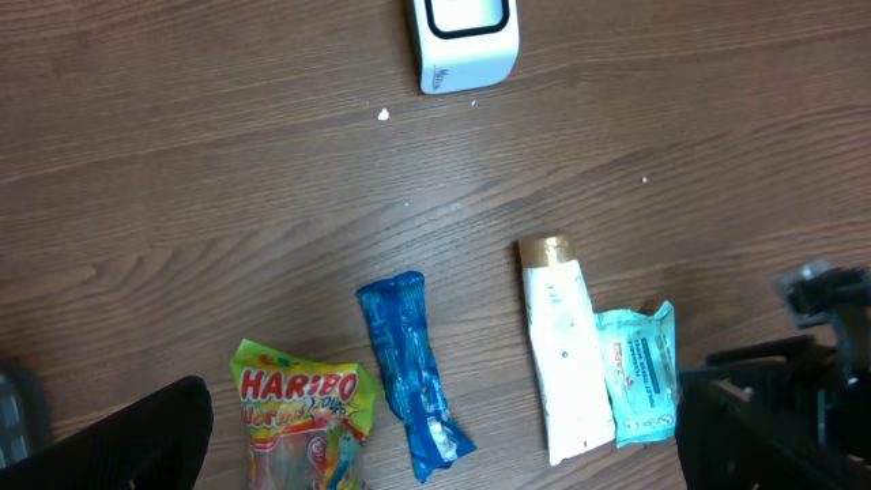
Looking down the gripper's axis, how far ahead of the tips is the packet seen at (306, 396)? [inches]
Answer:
7.7 inches
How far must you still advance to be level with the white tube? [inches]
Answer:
9.9 inches
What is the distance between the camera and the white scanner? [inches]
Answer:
14.7 inches
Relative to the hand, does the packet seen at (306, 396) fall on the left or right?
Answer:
left
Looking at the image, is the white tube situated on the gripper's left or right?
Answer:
right
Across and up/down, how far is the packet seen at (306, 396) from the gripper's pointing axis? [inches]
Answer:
4.2 inches to the left / 7.7 inches down
